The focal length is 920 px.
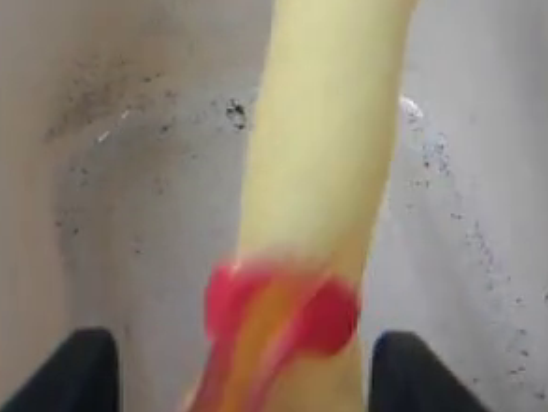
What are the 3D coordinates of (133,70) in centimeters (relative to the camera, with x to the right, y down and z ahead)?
(-4.9, -4.7, 31.7)

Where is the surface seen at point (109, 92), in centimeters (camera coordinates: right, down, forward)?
(-5.8, -4.0, 31.8)

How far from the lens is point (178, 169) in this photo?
0.32m

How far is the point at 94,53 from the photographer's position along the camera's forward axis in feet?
0.98

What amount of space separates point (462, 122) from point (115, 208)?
0.12m

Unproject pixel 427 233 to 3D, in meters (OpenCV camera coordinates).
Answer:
(0.052, 0.009, 0.318)

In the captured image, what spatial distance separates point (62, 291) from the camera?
29.4 centimetres

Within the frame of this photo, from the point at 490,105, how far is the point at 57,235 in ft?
0.49

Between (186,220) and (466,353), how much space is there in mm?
101

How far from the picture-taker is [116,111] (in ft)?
1.06

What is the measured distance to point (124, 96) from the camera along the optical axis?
32.2 cm

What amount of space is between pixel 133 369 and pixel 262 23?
126mm

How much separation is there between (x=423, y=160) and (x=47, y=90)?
135 mm

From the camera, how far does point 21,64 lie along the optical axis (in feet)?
0.89

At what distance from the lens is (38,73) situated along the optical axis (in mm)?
283

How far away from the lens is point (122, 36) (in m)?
0.30

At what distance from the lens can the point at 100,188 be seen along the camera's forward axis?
31.4 centimetres

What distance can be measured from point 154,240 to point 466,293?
105 mm
